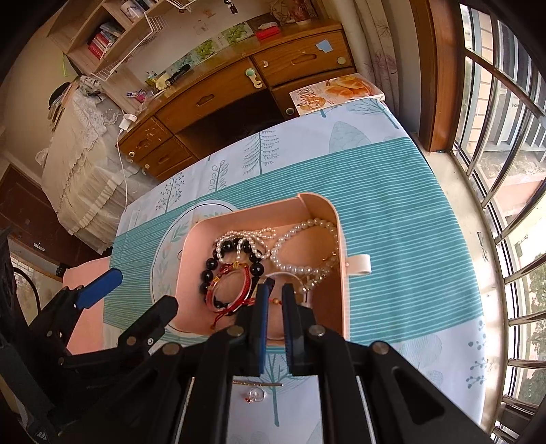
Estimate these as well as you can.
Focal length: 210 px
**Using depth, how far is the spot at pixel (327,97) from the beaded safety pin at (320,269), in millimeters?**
Approximately 514 mm.

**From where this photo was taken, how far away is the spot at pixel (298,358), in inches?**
Approximately 2.6 in.

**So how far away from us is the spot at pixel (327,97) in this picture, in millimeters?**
Approximately 469 mm.

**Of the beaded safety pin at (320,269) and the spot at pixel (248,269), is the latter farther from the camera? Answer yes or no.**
Yes.

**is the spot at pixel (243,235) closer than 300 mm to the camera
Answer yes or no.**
Yes.

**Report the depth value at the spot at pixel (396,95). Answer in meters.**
Approximately 0.576 m.

